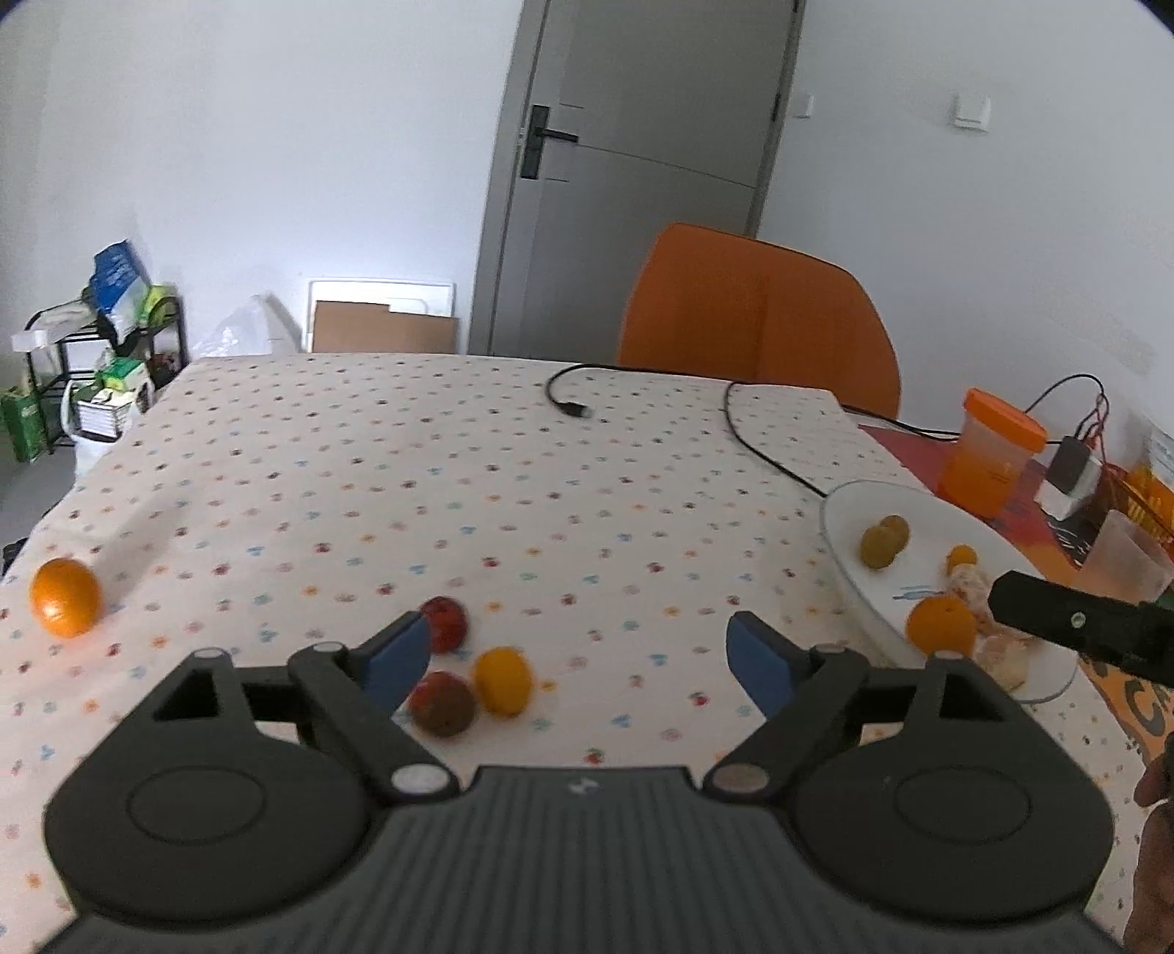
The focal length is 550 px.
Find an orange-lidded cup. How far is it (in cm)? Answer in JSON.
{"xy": [1000, 439], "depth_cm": 41.0}
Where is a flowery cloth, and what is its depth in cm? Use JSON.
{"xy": [287, 505], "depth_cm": 28.4}
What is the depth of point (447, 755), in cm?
18.3
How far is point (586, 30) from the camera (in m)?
1.177
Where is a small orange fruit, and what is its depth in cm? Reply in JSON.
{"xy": [503, 677], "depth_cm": 20.0}
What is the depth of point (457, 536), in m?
0.293
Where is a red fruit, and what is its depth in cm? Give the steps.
Pixel: (446, 614)
Opposite edges: (438, 596), (454, 650)
Size in the image = sqrt((454 - 438)**2 + (650 - 596)**2) = 56 px
Actual size ~ 2.4 cm
Depth = focal length * actual size / size in the image = 550 * 2.4 / 56 = 23.6 cm
